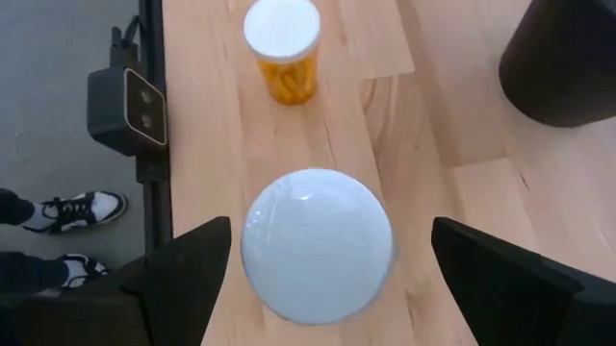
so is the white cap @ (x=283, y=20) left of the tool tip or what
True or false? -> True.
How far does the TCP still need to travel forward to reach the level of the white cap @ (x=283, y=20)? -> Approximately 10.4 cm.
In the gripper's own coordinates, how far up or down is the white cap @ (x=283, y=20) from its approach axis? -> 7.6 cm up.
